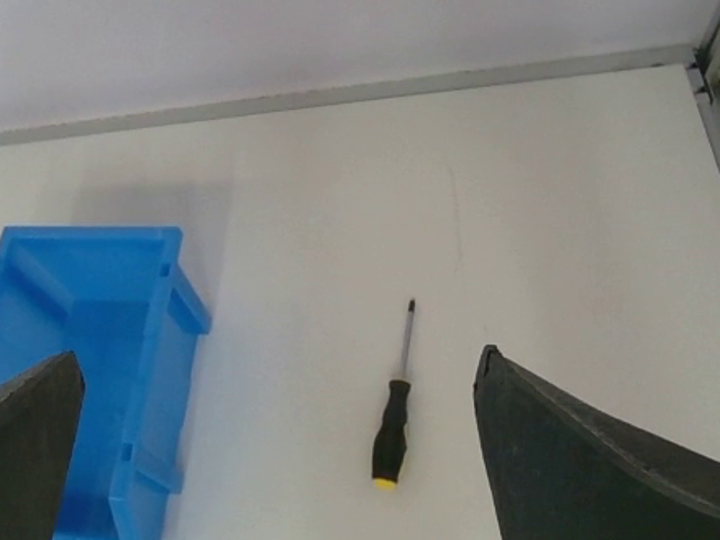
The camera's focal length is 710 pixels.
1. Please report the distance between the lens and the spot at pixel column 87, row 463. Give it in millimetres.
Depth: 556 millimetres.
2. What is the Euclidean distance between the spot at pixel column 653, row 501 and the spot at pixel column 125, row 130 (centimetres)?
Roughly 71.9 centimetres.
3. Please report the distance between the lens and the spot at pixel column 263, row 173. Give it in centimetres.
Looks like 67.9 centimetres.
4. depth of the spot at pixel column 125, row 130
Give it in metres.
It's 0.723 metres away.
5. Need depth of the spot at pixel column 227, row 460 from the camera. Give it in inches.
Depth: 21.7 inches.
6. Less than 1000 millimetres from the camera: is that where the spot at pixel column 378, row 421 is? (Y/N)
Y
